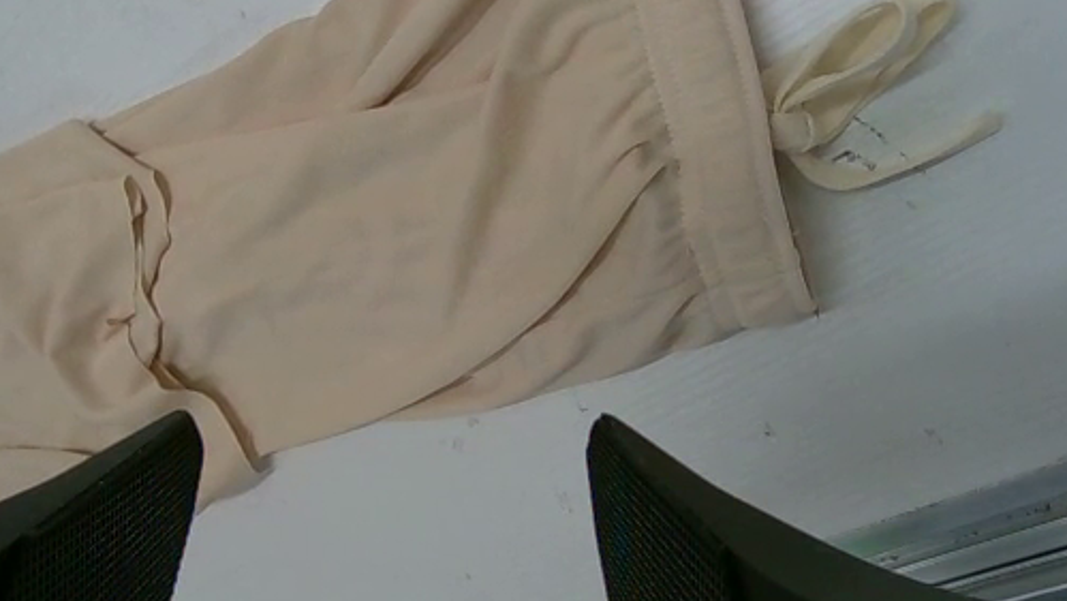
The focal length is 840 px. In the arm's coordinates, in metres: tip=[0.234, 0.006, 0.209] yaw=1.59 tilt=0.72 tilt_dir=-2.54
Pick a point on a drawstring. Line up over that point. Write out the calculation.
Drawstring: pixel (826, 82)
Going straight down, the gripper lands at: (624, 243)
Offset right in the image ~ 0.061 m
Offset up in the image ~ 0.059 m
Image right, in the arm's axes = (cos(yaw), sin(yaw)) = (cos(1.59), sin(1.59)) = (-0.019, 1.000)
Image up, in the arm's axes = (-sin(yaw), cos(yaw)) = (-1.000, -0.019)
Move = offset right * image right + offset up * image up = 0.061 * (-0.019, 1.000) + 0.059 * (-1.000, -0.019) = (-0.060, 0.060) m
Goal = tip + move = (0.234, 0.006) + (-0.060, 0.060) = (0.174, 0.066) m
Length of the move = sqrt((-0.060)**2 + 0.060**2) = 0.085 m
Lined up before moving (within 0.02 m)? 0.085 >= 0.02, so no
